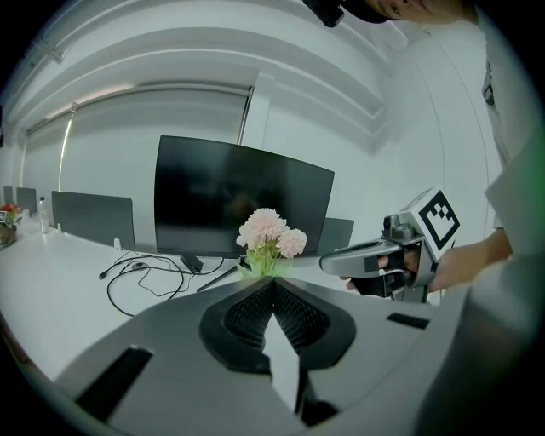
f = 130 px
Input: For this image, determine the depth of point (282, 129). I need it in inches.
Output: 23.5 inches.
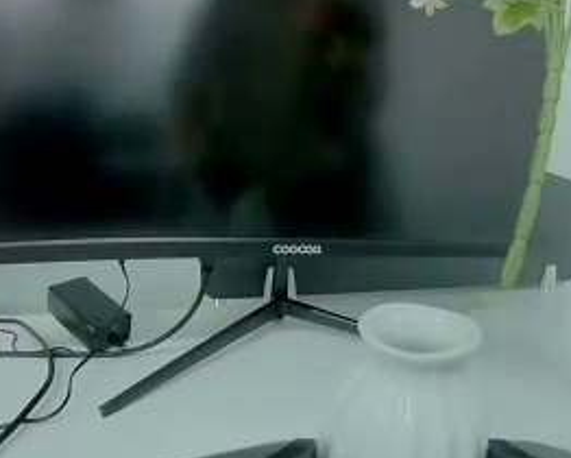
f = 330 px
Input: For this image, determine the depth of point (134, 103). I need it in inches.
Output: 9.8 inches.
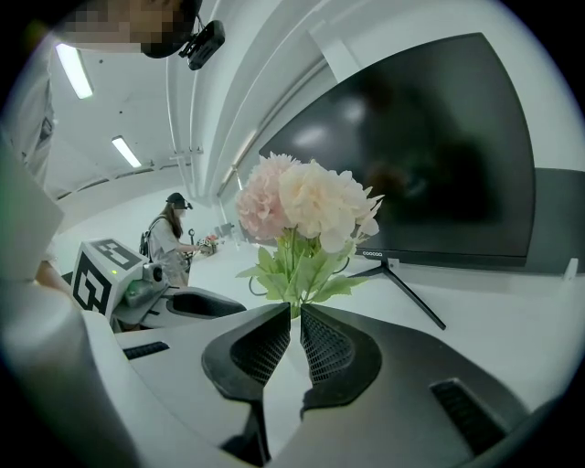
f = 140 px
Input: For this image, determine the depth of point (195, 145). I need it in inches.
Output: 49.5 inches.
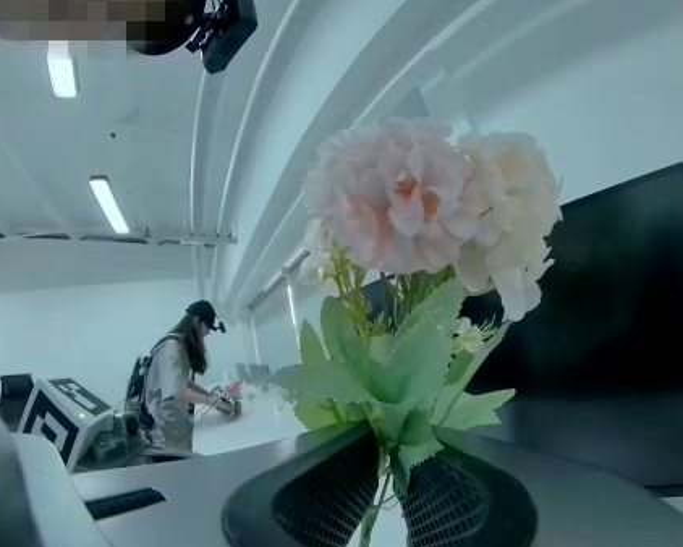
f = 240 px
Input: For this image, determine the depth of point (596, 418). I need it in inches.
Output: 5.6 inches.
